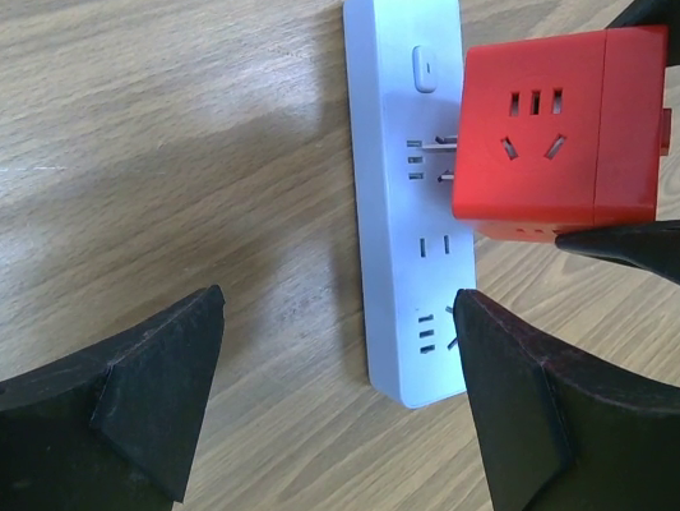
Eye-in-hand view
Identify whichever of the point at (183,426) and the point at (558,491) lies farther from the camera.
My answer is the point at (183,426).

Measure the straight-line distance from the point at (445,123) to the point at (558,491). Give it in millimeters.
approx 156 mm

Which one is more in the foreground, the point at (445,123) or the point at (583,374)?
The point at (583,374) is in front.

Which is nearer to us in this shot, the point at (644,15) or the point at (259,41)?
The point at (644,15) is closer to the camera.

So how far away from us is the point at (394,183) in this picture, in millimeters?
192 mm or so.

